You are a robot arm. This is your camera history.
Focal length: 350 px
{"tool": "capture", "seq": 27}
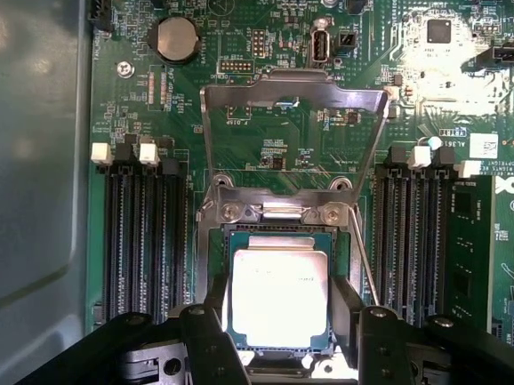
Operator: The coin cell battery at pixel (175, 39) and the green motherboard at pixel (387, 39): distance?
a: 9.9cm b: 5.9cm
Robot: a
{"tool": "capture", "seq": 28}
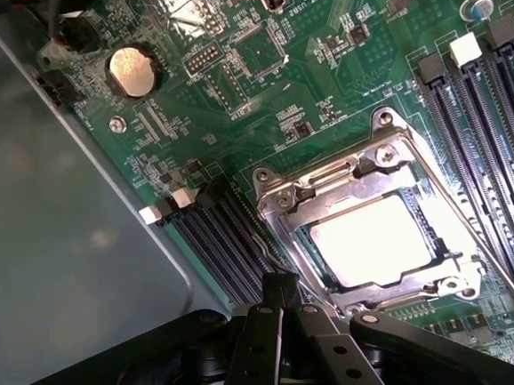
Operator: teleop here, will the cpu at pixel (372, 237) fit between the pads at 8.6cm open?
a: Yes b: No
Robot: a
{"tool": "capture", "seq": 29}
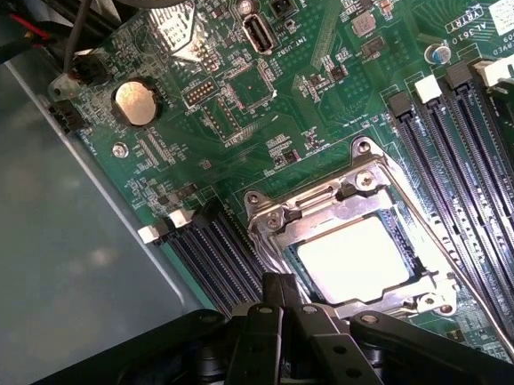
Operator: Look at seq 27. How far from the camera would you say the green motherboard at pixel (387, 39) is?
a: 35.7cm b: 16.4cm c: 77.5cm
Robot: b
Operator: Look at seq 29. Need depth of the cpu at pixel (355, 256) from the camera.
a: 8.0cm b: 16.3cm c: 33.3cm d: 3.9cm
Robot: b
